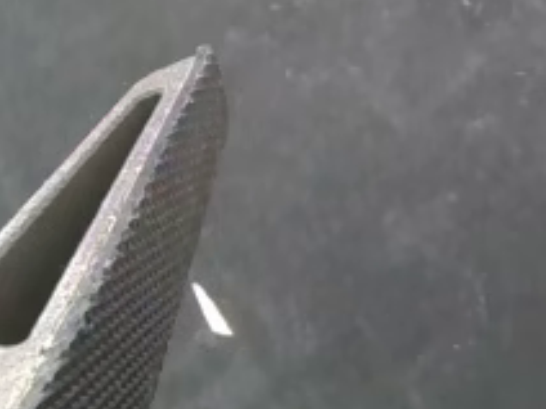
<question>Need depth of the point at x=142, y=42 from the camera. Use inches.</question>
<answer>13.3 in.</answer>
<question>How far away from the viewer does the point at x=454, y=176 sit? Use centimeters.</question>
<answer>About 26.9 cm.</answer>
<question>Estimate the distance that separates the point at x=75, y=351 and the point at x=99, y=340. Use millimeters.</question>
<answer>~5 mm</answer>
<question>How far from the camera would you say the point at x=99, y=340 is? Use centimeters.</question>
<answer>Close to 9.9 cm.</answer>
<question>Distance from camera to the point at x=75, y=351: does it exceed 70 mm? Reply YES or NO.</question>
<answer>YES.</answer>
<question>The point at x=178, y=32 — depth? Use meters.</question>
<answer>About 0.333 m from the camera.</answer>
